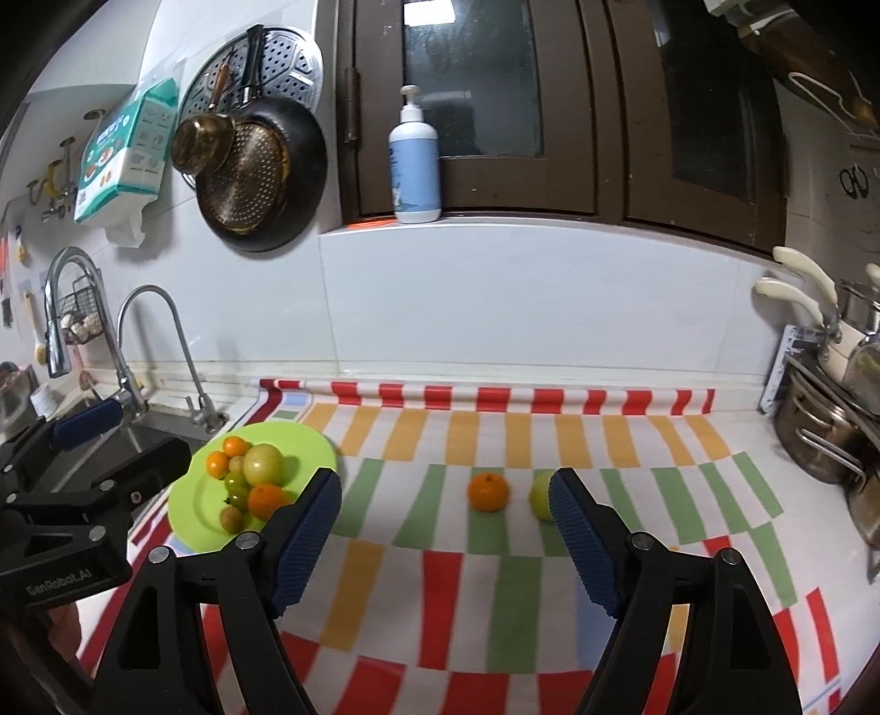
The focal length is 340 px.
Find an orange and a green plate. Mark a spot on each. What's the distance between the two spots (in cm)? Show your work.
Orange: at (487, 490), depth ≈ 30.1 cm
Green plate: at (197, 495), depth ≈ 30.4 cm
Offset across the image ≈ 33.4 cm
Depth offset = 30.4 - 30.1 = 0.3 cm
Straight-line distance = sqrt(offset across the image^2 + depth offset^2) = sqrt(33.4^2 + 0.3^2) = 33.4 cm
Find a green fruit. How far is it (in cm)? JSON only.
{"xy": [264, 462], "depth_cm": 31.6}
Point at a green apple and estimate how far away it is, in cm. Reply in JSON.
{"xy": [539, 500], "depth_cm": 28.9}
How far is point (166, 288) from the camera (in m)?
0.46
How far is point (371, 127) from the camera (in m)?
0.38
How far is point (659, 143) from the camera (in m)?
0.32
